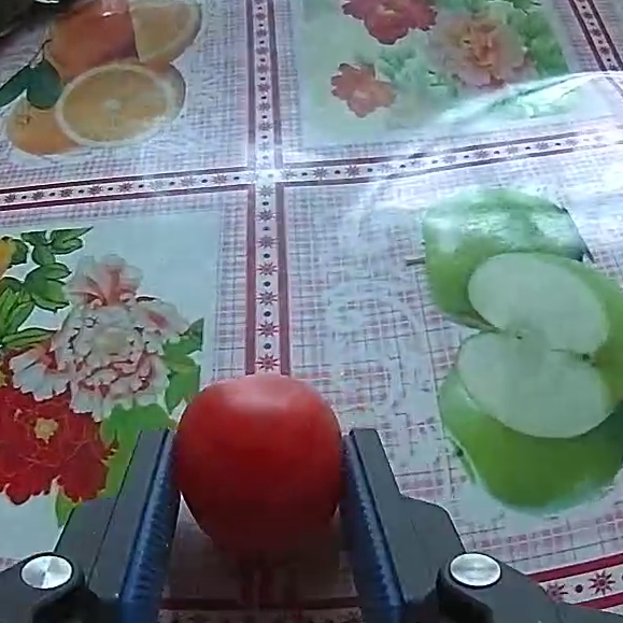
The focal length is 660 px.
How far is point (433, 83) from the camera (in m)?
0.204
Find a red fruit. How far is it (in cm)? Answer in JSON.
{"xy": [257, 455], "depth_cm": 10.7}
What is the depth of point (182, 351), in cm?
15.5
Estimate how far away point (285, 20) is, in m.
0.230
